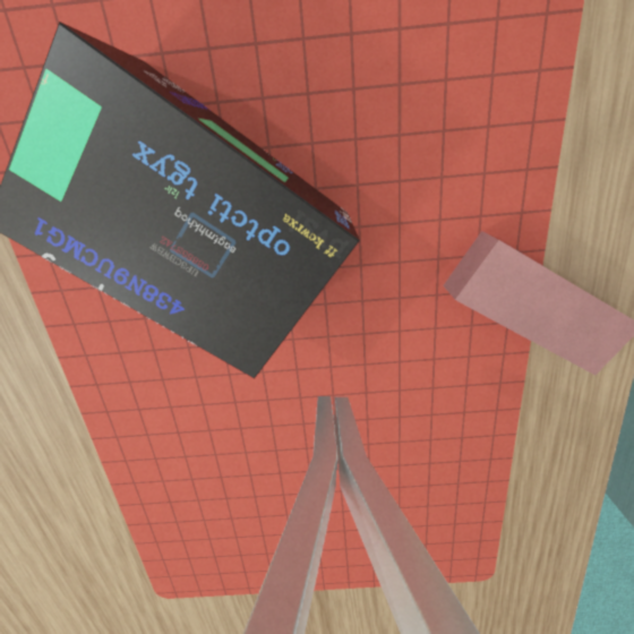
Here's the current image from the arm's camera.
What's the camera depth reading for the block at (538, 305) (metres)? Number only. -> 0.205
i need the depth for the spot at (574, 176)
Give it in metres. Number only. -> 0.200
At what distance from the camera does the spot at (170, 19) appear (metres)? Number only. -> 0.172
The spot at (238, 224) or the spot at (393, 270), farther from camera? -> spot at (393, 270)
depth of the spot at (112, 275)
Give it in metres. Number only. -> 0.151
Next, the distance between the spot at (477, 486) and the block at (538, 305). Give it in metres. Number only. -> 0.155
